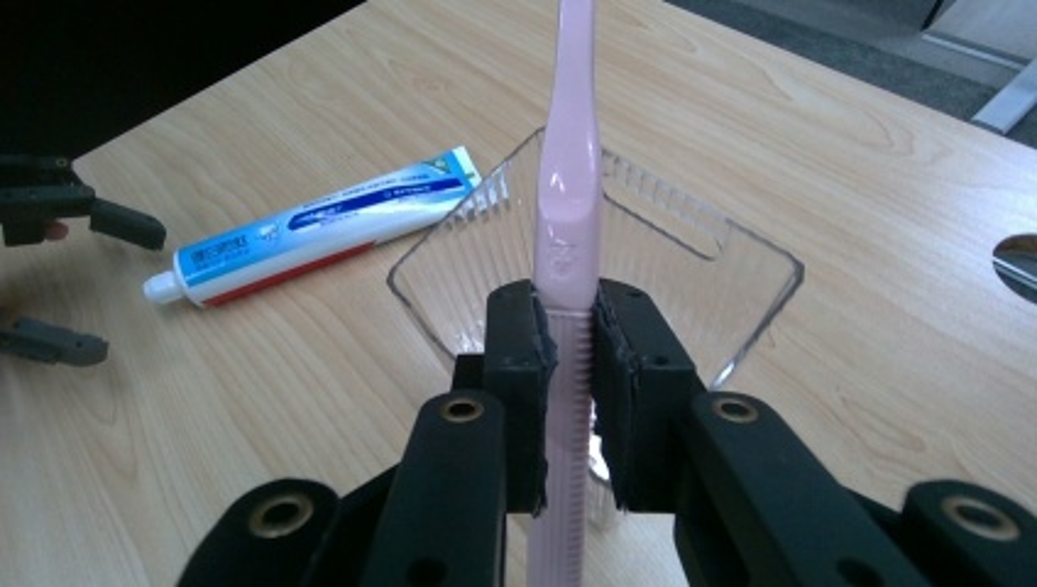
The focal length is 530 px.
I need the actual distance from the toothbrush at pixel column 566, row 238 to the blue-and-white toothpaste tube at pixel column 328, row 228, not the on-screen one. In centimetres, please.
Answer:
~25.1 cm
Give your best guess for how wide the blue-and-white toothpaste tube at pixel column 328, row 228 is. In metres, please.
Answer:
~0.038 m
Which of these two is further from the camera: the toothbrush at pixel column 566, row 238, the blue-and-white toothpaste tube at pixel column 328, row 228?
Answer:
the blue-and-white toothpaste tube
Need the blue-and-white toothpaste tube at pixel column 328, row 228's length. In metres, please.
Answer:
~0.209 m
